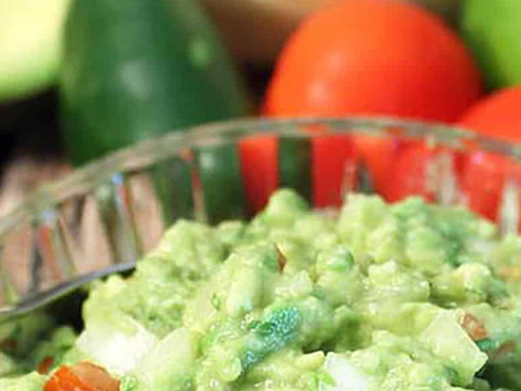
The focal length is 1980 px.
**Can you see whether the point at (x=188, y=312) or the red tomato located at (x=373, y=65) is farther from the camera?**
red tomato located at (x=373, y=65)

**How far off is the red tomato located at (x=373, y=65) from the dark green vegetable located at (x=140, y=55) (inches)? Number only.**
2.4

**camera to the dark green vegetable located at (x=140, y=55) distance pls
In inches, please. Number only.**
20.6

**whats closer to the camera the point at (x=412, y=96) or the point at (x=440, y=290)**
point at (x=440, y=290)

